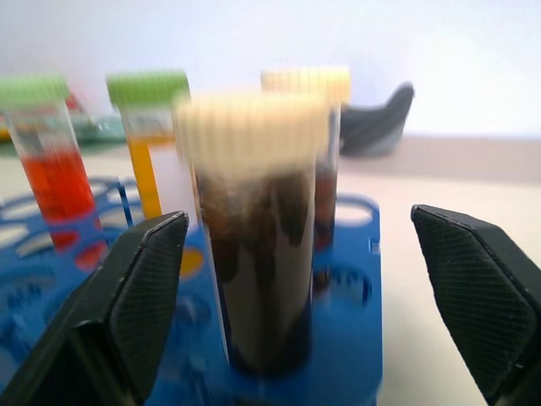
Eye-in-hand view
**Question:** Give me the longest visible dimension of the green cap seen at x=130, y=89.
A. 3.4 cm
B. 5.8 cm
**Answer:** A

